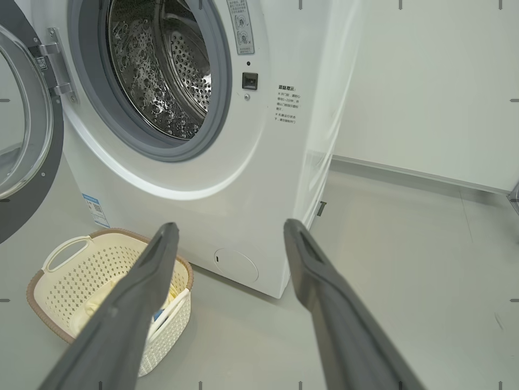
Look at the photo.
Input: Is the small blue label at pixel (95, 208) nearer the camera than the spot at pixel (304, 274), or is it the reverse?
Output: the spot at pixel (304, 274)
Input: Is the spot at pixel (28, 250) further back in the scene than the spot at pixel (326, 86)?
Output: yes
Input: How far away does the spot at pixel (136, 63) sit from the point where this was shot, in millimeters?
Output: 523 millimeters
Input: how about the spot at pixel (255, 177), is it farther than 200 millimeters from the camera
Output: yes
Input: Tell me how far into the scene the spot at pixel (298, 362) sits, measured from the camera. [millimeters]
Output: 516 millimeters
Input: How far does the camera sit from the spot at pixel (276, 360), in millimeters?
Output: 515 millimeters
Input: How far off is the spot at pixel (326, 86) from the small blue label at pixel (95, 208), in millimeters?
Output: 657 millimeters
